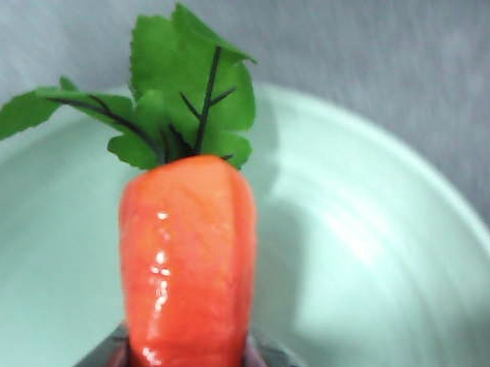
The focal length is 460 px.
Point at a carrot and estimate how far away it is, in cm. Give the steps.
Position in the image: (188, 300)
Opposite edges: (126, 325), (248, 325)
Span in pixels = 248 - 126 = 122 px
True span ≈ 3.1 cm
Distance from the camera = focal length · true span / span in pixels = 460 · 3.1 / 122 = 11.7 cm
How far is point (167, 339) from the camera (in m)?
0.113
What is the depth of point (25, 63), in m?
0.223
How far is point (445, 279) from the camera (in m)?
0.146
